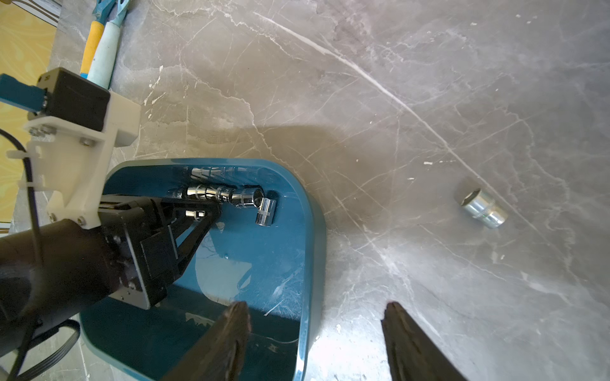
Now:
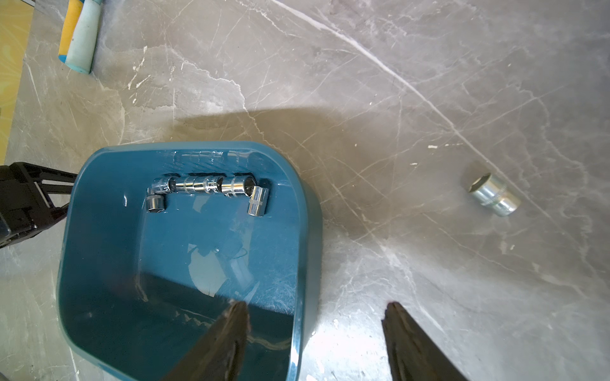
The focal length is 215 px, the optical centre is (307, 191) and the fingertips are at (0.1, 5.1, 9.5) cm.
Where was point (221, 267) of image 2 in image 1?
[230, 274]
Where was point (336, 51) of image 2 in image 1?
[339, 74]
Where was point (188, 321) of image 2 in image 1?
[198, 325]
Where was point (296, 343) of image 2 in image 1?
[302, 347]
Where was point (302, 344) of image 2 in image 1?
[307, 348]
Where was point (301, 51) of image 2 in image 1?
[307, 73]
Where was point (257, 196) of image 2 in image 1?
[264, 207]
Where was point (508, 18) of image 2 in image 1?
[495, 47]
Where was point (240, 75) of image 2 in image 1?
[250, 94]
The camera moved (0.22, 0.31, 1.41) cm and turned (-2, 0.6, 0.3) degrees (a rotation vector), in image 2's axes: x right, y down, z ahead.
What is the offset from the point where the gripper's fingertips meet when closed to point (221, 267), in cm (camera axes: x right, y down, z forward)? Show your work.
In image 1: (230, 274)
Lens distortion: small
Corrected for the turn = (230, 274) rotated by (2, -0.6, -0.3) degrees = (229, 266)
Shift in x = 229 - 221 = 8 px, too small to triangulate
Estimated depth ≈ 21.5 cm
Right of the camera ≈ -8.7 cm
Down from the camera ≈ 7.2 cm
Offset = (right, down, depth) - fingertips = (-8.7, 7.2, 21.5) - (0.1, 5.1, 9.5) = (-8.8, 2.1, 12.0) cm
Would the fingertips close on that exact spot? no
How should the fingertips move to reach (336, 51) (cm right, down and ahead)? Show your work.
In image 1: (339, 74)
Lens distortion: small
Corrected for the turn = (339, 74) rotated by (2, -0.6, -0.3) degrees = (337, 64)
Shift in y = 64 - 51 = 13 px
Pixels from centre = 64 - 191 = -127 px
Depth = (focal length × move down - pixels from centre × move ahead) / shift = (215 × 0.31 - (-127) × 1.41) / 13 = (66.65 - (-179.07)) / 13 = 245.72 / 13 = 18.9 cm
Right of the camera ≈ 2.5 cm
Down from the camera ≈ -11.5 cm
Offset = (right, down, depth) - fingertips = (2.5, -11.5, 18.9) - (0.1, 5.1, 9.5) = (2.4, -16.6, 9.4) cm
Would the fingertips close on that exact spot? no
